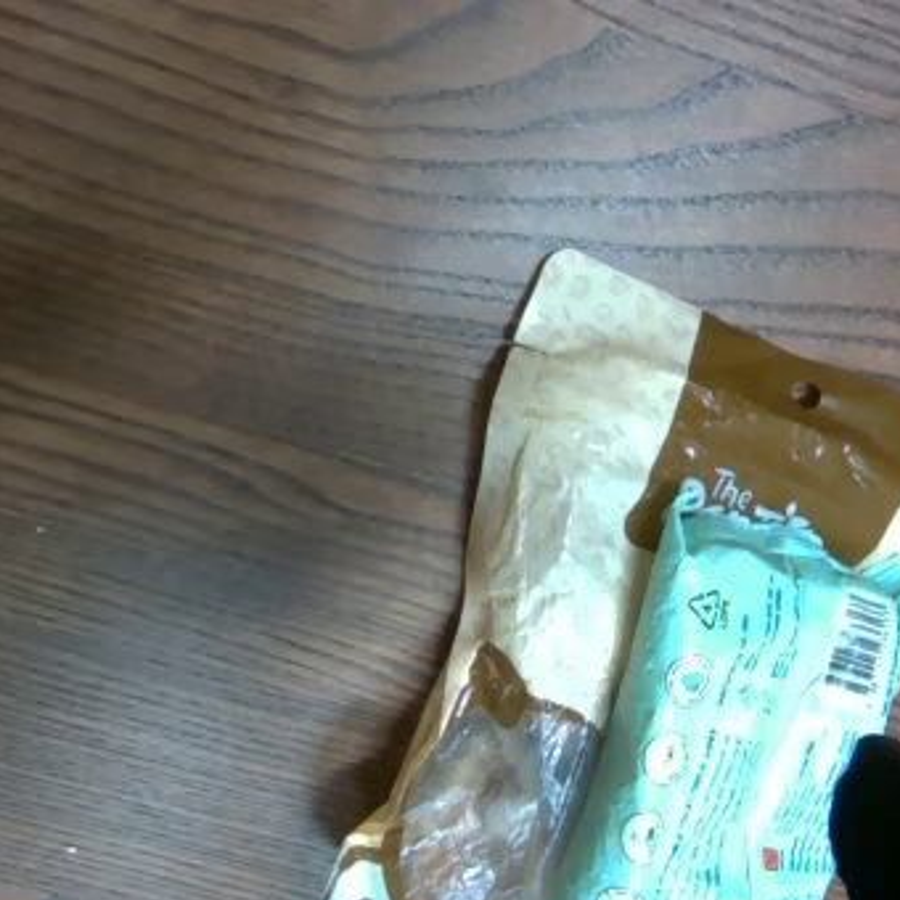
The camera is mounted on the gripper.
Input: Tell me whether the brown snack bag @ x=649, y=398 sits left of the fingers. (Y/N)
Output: N
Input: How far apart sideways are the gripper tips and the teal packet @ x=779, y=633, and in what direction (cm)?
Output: right: 9.6 cm
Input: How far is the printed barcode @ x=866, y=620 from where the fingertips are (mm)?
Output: around 171 mm
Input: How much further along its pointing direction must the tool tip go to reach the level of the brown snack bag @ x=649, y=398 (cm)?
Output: around 13.1 cm
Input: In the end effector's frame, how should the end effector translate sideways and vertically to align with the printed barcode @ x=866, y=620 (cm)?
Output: right: 12.3 cm, down: 5.4 cm
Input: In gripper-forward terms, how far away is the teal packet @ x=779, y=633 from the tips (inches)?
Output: around 3.9 in
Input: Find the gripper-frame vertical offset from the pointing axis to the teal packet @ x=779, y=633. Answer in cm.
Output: down: 5.2 cm
